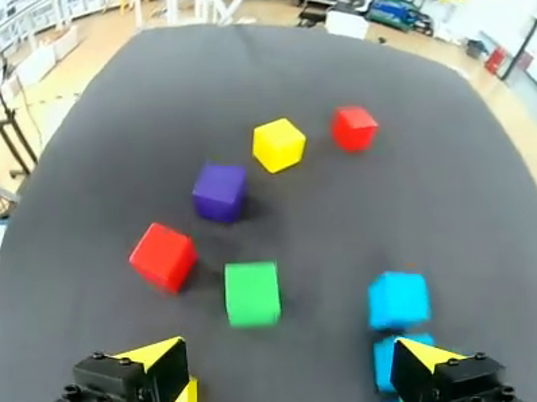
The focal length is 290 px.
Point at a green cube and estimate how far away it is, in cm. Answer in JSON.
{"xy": [251, 282], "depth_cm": 16.0}
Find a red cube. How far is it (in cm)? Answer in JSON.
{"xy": [352, 130], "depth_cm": 24.6}
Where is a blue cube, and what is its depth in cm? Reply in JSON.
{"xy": [397, 293], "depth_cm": 17.3}
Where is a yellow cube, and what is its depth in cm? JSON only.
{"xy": [278, 143], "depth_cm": 21.6}
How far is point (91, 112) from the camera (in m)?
0.245
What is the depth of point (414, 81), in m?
0.385
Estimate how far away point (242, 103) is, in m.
0.280
